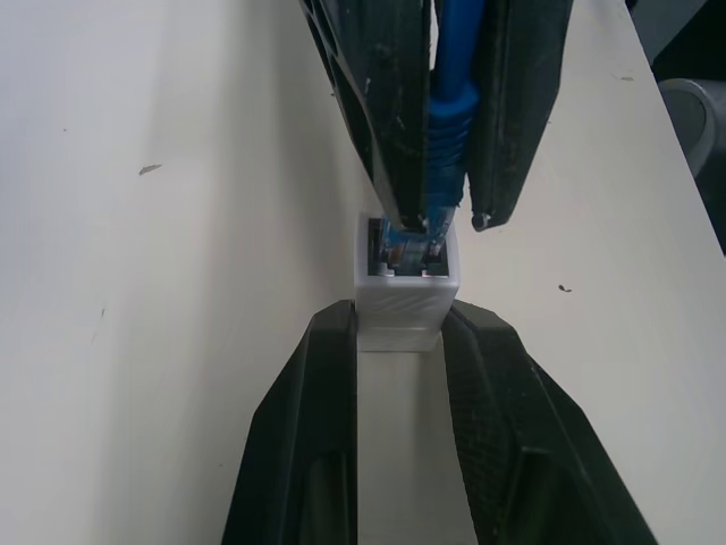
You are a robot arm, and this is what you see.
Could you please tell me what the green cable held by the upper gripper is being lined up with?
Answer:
The cable is actually blue, and it is at the opening of a small white block-shaped connector.
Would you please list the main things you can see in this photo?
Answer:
Dark gripper fingers, a blue cable, a white connector block and a pale surface.
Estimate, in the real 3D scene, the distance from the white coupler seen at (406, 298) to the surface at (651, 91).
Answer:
145 mm
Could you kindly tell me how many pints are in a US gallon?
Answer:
Eight pints.
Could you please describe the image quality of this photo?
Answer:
The photo is a little soft and hazy, with muted lighting and faint shadows on the pale surface.
